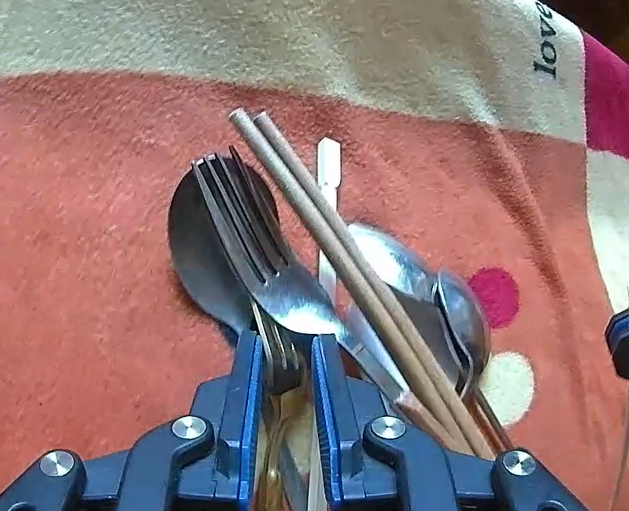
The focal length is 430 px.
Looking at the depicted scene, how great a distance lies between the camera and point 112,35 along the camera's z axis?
132 millimetres

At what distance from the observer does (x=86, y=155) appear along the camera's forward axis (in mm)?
127

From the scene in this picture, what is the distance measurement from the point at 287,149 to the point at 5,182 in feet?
0.313

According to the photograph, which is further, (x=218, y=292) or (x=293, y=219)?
(x=293, y=219)

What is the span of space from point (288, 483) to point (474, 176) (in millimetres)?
159

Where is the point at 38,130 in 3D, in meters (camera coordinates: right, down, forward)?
(-0.095, -0.043, 0.122)

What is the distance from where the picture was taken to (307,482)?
0.122m

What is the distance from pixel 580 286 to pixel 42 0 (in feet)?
0.965

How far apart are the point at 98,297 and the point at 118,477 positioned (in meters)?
0.065

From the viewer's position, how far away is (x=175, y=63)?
14.4 cm

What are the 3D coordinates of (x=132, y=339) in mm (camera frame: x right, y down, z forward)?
(-53, 25, 117)

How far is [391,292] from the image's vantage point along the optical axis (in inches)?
5.81

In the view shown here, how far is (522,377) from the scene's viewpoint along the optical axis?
0.567 feet

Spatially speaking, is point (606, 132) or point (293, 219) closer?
point (293, 219)

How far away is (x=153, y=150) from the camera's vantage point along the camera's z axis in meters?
0.137

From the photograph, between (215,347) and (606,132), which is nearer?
(215,347)

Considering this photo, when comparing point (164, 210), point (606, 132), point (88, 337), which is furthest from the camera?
point (606, 132)

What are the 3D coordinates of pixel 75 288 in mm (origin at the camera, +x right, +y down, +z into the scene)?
(-71, 10, 115)

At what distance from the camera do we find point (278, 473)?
12.0 centimetres

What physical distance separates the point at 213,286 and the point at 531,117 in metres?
0.200

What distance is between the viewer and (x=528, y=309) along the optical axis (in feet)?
0.615

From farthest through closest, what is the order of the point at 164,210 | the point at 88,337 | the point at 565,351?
the point at 565,351 → the point at 164,210 → the point at 88,337

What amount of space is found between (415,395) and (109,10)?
174 millimetres
